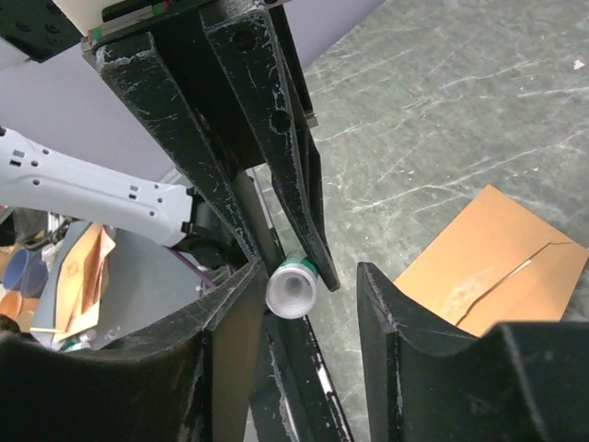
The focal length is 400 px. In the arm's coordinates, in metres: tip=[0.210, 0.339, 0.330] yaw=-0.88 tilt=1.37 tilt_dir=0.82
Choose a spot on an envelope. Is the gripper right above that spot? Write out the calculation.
Envelope: at (494, 273)
Where the gripper would land: (314, 270)
Gap right in the picture ~ 0.022 m
Gap up in the picture ~ 0.084 m
Picture right, in the arm's axes = (cos(yaw), sin(yaw)) = (cos(-0.88), sin(-0.88)) = (0.637, -0.771)
Picture up, in the arm's axes = (-sin(yaw), cos(yaw)) = (0.771, 0.637)
Move = gap right * picture right + gap up * picture up = 0.022 * (0.637, -0.771) + 0.084 * (0.771, 0.637) = (0.079, 0.037) m
Target = tip + move = (0.210, 0.339) + (0.079, 0.037) = (0.289, 0.376) m
Length of the move = sqrt(0.079**2 + 0.037**2) = 0.087 m
Lined up (within 0.02 m)? 0.087 >= 0.02, so no
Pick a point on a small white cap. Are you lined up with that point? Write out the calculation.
Small white cap: at (292, 287)
Where the gripper would land: (314, 270)
Gap right in the picture ~ -0.010 m
Gap up in the picture ~ -0.006 m
Picture right, in the arm's axes = (cos(yaw), sin(yaw)) = (cos(-0.88), sin(-0.88)) = (0.637, -0.771)
Picture up, in the arm's axes = (-sin(yaw), cos(yaw)) = (0.771, 0.637)
Move = gap right * picture right + gap up * picture up = -0.010 * (0.637, -0.771) + (-0.006) * (0.771, 0.637) = (-0.011, 0.004) m
Target = tip + move = (0.210, 0.339) + (-0.011, 0.004) = (0.199, 0.343) m
Length of the move = sqrt((-0.011)**2 + 0.004**2) = 0.012 m
Lined up (within 0.02 m)? 0.012 < 0.02, so yes
